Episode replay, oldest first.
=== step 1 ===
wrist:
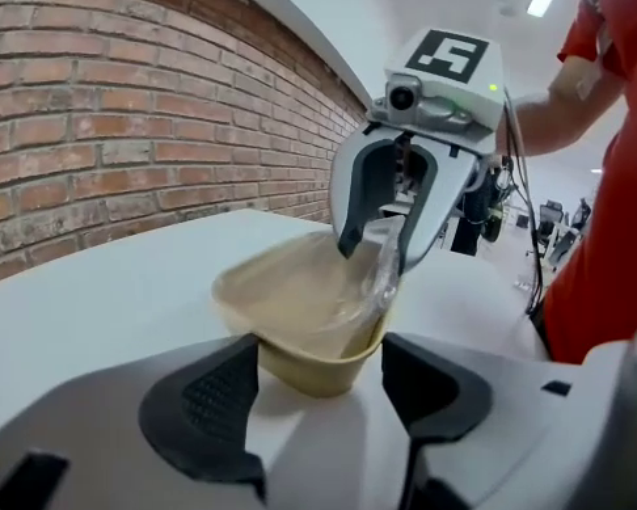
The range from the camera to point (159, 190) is 39.6 centimeters.
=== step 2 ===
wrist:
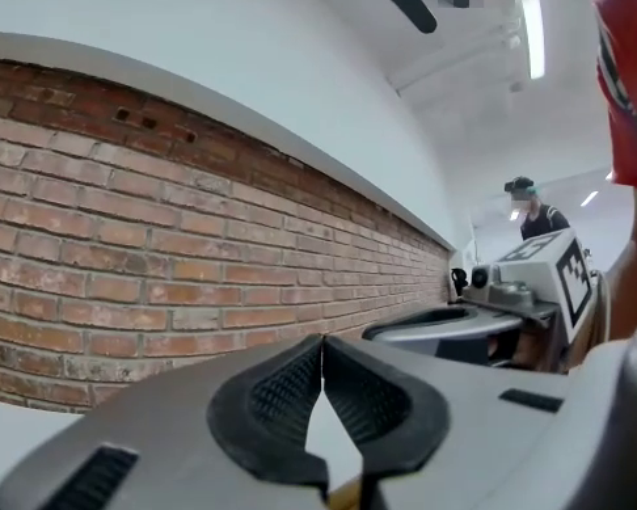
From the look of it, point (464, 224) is 251.1 centimeters from the camera.
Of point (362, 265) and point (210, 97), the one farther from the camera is point (362, 265).
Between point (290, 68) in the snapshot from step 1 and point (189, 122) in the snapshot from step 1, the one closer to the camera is point (189, 122) in the snapshot from step 1.
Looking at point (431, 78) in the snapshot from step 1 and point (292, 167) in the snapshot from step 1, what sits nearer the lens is point (431, 78) in the snapshot from step 1.
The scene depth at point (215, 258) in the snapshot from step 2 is 48.0 centimeters.
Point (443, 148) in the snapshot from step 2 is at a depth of 270.4 centimeters.
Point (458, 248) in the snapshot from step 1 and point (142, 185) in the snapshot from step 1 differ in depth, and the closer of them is point (142, 185) in the snapshot from step 1.
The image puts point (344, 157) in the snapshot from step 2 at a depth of 69.7 centimeters.
